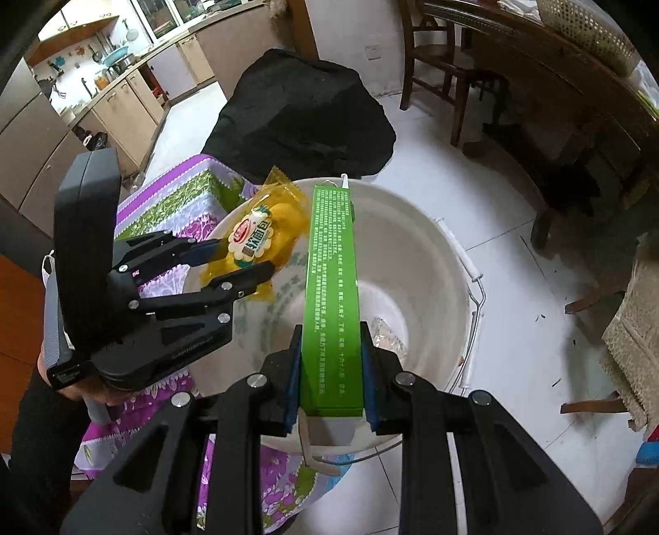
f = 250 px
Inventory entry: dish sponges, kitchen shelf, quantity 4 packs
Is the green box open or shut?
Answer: shut
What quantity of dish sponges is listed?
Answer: The entry lists 4 packs of dish sponges.
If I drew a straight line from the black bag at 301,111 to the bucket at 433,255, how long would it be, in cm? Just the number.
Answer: 92.2
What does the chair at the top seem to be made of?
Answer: dark wood
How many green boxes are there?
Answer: There is one green box.
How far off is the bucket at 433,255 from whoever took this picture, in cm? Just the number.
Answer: 20.7
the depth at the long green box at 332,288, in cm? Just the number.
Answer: 11.6
